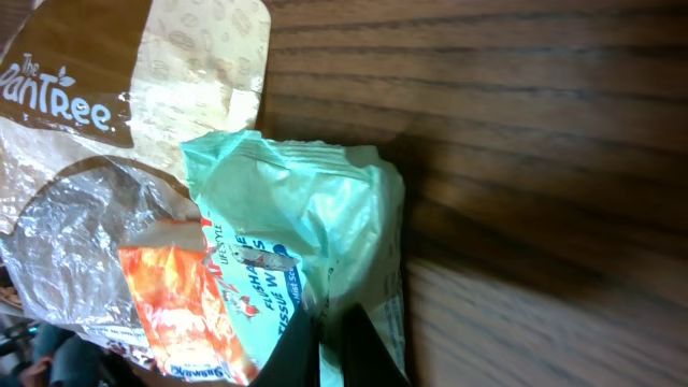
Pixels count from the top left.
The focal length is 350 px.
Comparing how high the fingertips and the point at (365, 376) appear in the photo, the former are higher.
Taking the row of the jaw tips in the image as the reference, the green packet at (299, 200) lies above it.
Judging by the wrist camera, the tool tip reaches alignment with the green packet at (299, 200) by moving up.
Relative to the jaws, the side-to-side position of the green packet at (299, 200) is 10 mm to the left.
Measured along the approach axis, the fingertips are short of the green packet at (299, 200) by 5 mm.
